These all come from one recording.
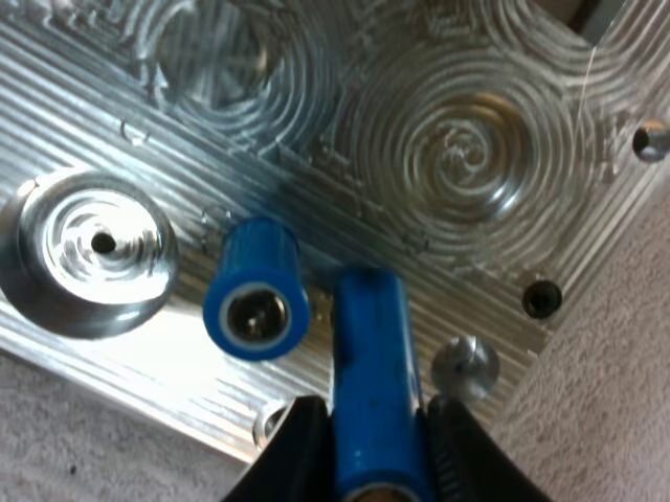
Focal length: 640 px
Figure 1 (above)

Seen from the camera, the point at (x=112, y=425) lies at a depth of 213 millimeters.
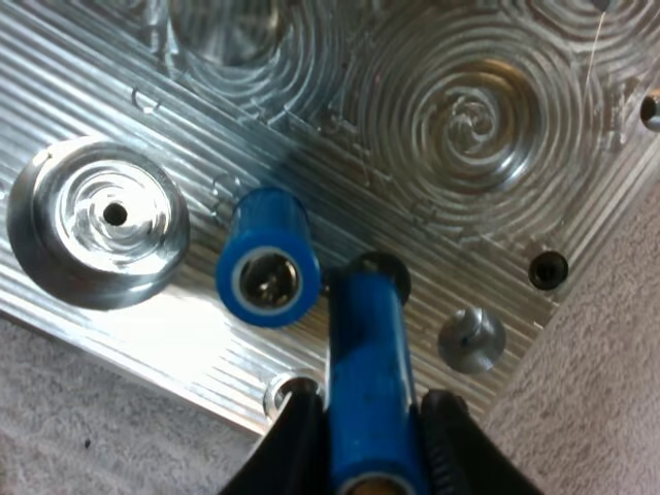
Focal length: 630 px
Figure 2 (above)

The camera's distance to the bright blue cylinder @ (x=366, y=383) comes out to 103 millimeters.
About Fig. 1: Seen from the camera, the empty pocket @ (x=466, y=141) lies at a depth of 152 millimeters.
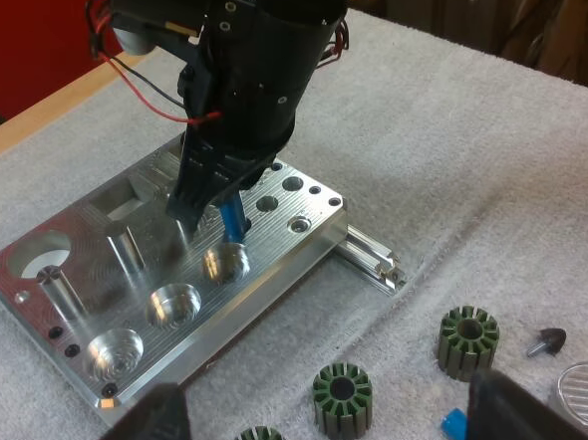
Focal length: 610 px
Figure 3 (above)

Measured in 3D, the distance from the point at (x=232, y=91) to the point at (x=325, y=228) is 172 millimeters.
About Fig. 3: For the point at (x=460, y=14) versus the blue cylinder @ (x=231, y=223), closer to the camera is the blue cylinder @ (x=231, y=223).
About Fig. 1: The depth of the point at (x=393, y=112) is 147 millimeters.
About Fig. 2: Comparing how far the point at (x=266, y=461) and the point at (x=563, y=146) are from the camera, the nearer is the point at (x=266, y=461).
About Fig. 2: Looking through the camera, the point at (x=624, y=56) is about 151 millimeters away.
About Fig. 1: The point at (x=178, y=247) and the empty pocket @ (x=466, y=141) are 72 millimeters apart.
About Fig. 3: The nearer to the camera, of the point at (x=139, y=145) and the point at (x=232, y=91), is the point at (x=232, y=91).
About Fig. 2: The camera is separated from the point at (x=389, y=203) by 153 millimeters.
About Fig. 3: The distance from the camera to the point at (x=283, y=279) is 451 millimeters.
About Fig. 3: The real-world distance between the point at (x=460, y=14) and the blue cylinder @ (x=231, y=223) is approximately 1060 millimeters.
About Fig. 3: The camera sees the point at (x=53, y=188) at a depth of 590 millimeters.
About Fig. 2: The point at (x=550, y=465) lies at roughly 243 millimeters from the camera.
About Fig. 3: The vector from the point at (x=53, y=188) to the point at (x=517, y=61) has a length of 952 millimeters.
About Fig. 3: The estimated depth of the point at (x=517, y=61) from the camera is 1204 millimeters.
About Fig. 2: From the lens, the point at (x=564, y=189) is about 158 millimeters away.
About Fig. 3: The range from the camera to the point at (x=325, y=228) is 463 millimeters.
